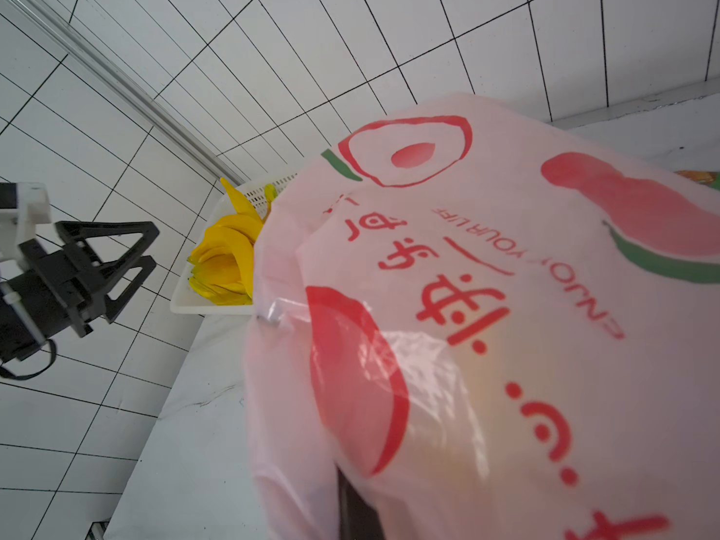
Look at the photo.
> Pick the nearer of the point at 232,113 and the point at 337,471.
Looks like the point at 337,471.
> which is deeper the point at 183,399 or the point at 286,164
The point at 286,164 is further.
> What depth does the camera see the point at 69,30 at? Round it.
I'd say 56 cm.
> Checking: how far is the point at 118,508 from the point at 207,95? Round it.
Close to 75 cm.
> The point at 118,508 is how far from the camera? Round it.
Somewhere near 58 cm.
